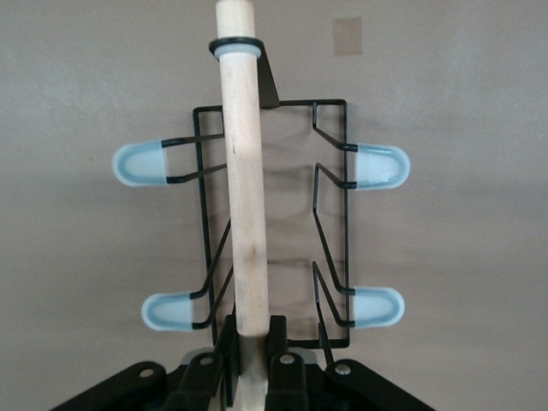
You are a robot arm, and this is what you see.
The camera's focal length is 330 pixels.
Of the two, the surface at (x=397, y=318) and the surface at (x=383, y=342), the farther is the surface at (x=383, y=342).
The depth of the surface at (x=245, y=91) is 11.9 centimetres.
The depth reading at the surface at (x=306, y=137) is 29.2 centimetres.
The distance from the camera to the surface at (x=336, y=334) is 32.5 centimetres.
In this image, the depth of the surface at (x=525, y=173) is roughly 28.8 centimetres.
